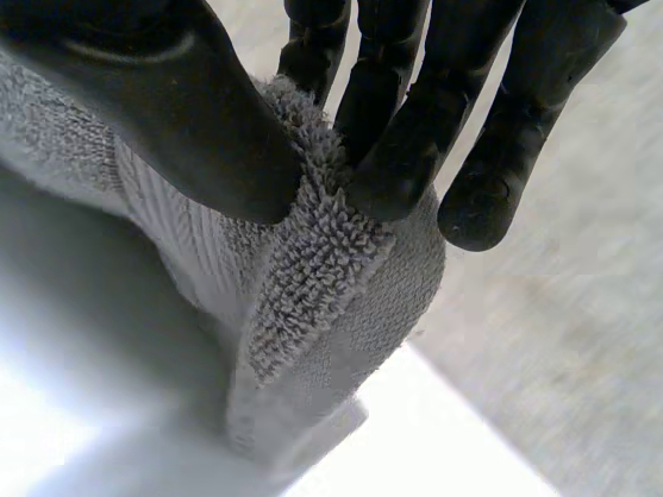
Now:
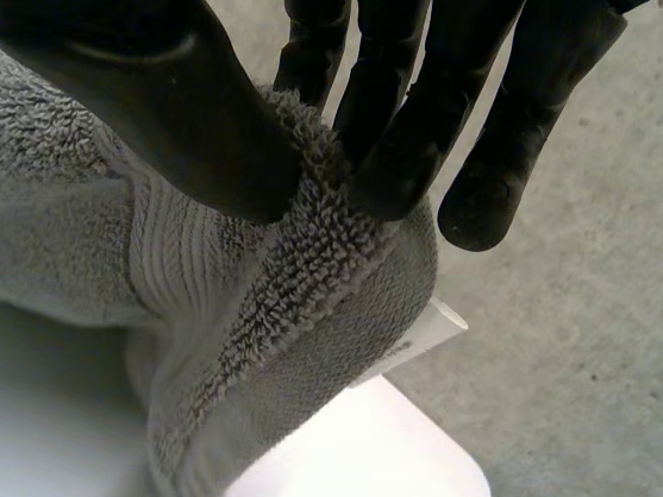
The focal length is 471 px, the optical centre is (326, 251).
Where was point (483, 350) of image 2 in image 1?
[660, 432]
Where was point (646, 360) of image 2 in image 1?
out of view
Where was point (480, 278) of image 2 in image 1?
[656, 334]
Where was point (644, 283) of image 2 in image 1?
out of view
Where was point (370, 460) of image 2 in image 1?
out of view
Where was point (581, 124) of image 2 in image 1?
out of view
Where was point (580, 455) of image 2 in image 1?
out of view
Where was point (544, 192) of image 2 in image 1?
out of view
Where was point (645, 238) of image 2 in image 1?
out of view
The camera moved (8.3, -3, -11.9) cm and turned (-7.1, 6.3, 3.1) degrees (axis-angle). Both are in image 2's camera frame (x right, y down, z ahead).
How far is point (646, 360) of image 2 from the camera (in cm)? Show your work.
Same point in image 1: out of view, so can't triangulate
Depth ≈ 61.1 cm
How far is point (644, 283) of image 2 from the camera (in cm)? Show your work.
Same point in image 1: out of view, so can't triangulate
Depth ≈ 59.8 cm
